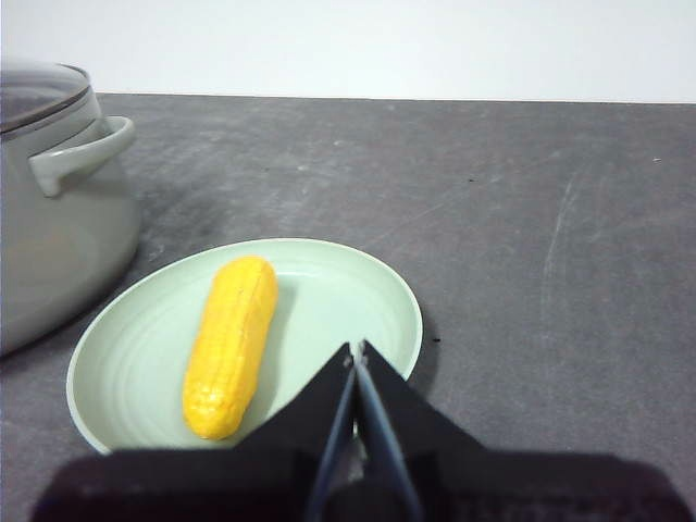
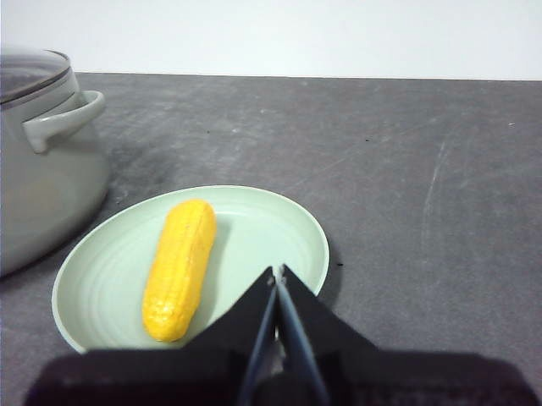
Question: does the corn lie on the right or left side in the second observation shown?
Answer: left

